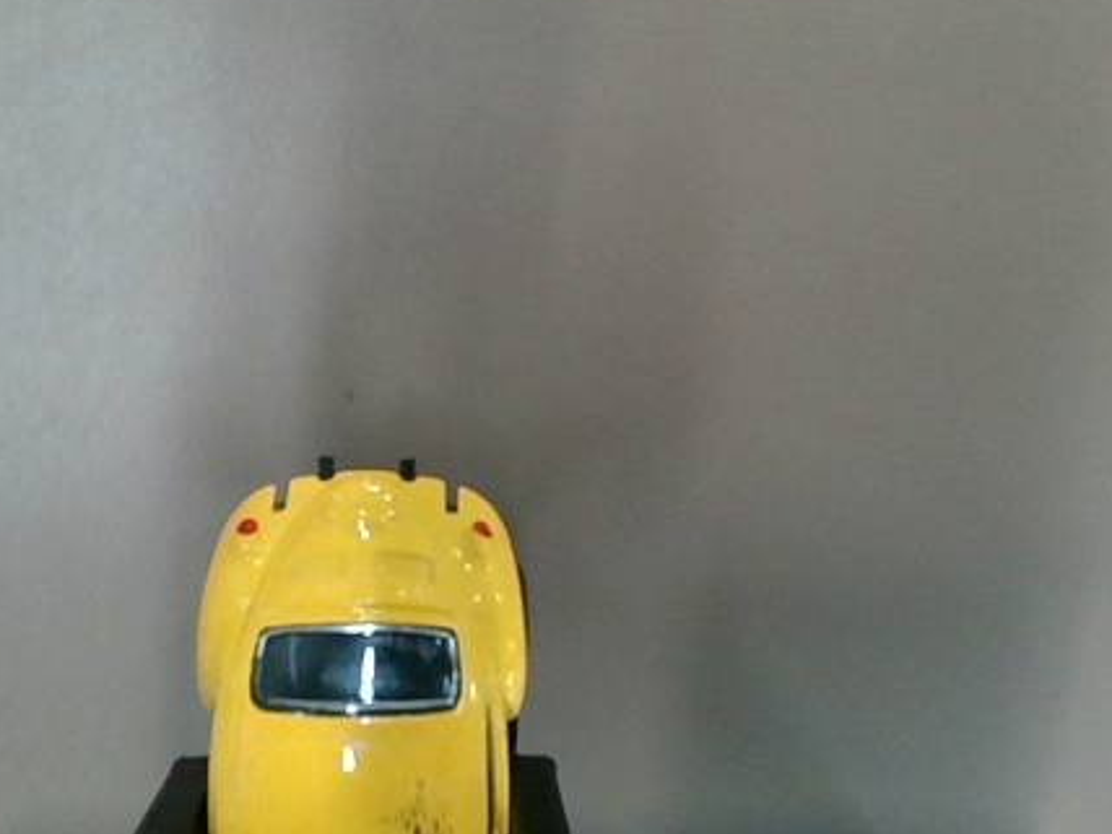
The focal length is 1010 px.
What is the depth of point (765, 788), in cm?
31.0
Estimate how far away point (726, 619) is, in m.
0.30
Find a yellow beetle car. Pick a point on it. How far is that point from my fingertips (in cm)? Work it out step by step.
Where the fingertips would meet: at (360, 810), depth ≈ 16.4 cm
Yellow beetle car: at (359, 632), depth ≈ 12.3 cm
Ahead = object depth - fingertip depth = 12.3 - 16.4 = -4.1 cm
Right of the fingertips ≈ 0.2 cm
Down from the fingertips ≈ -3.7 cm
Distance = √(ahead² + right² + down²) = √((-4.1)² + 0.2² + (-3.7)²) = 5.5 cm
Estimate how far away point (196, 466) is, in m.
0.26
